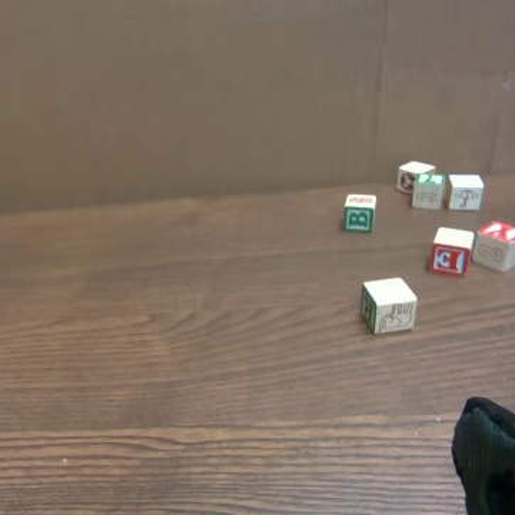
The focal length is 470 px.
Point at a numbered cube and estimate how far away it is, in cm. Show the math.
Pixel: (501, 238)
Endpoints: (491, 266), (507, 223)
Size in the image = √((507 - 491)² + (266 - 223)²) = 46 px
Real size ≈ 4.1 cm
Distance from the camera = focal length · real size / size in the image = 470 · 4.1 / 46 = 41.9 cm
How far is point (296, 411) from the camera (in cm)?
30.0
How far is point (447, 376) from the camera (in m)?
0.310
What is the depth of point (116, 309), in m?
0.420
